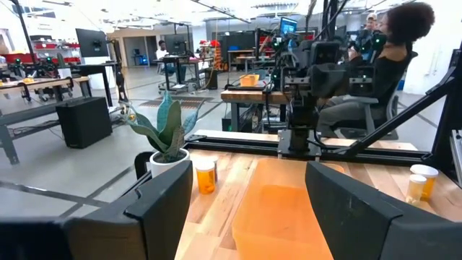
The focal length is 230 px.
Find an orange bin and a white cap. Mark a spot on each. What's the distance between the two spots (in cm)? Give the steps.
Orange bin: at (249, 79), depth ~ 214.2 cm
White cap: at (422, 170), depth ~ 51.8 cm
Gap across the image ~ 62.4 cm
Depth gap = 214.2 - 51.8 = 162.4 cm
Straight-line distance = sqrt(gap across the image**2 + depth gap**2) = sqrt(62.4**2 + 162.4**2) = 174.0 cm
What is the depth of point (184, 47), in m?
5.39
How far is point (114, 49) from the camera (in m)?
4.61
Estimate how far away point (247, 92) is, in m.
2.00
